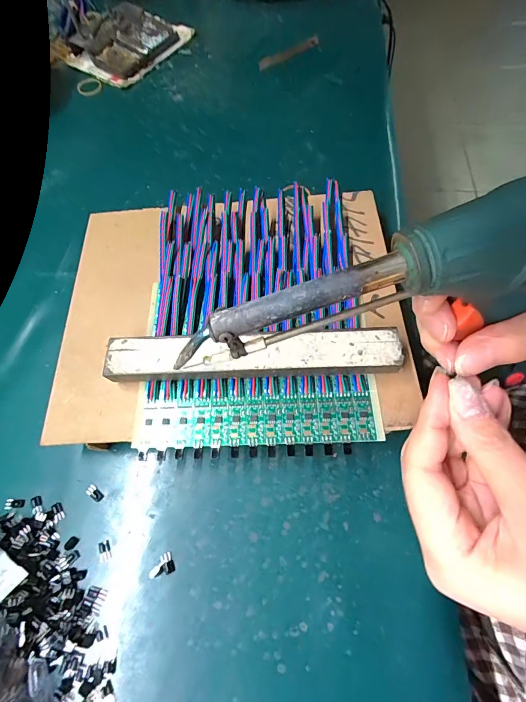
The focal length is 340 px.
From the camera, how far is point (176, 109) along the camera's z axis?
427mm

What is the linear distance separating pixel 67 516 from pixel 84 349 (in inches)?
4.73

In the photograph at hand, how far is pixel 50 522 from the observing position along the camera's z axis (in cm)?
24.9

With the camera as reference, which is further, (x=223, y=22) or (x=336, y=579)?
(x=223, y=22)

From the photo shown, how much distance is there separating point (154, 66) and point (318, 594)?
0.621m

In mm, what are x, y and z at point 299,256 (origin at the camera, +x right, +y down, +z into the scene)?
(29, -76, 271)

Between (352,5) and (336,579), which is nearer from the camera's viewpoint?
(336,579)

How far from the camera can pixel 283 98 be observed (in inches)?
16.57

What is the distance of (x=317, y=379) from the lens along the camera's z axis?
238 millimetres

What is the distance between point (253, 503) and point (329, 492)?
0.054 metres

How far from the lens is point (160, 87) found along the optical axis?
17.18 inches

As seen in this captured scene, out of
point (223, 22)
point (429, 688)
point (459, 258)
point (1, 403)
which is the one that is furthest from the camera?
point (223, 22)

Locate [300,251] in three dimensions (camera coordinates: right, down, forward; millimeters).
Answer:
(30, -80, 273)

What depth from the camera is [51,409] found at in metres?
0.245

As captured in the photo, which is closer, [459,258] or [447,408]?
[459,258]

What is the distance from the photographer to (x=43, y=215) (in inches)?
15.10

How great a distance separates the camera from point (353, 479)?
247mm

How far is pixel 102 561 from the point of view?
239 millimetres

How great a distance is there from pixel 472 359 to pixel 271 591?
18.7cm

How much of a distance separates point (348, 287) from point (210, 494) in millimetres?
186

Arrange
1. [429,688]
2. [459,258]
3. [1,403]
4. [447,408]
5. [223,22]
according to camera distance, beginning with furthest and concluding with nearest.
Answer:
[223,22], [1,403], [429,688], [447,408], [459,258]

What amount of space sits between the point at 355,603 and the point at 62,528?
203 millimetres

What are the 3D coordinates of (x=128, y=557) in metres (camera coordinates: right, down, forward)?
(-0.090, 0.139, 0.238)
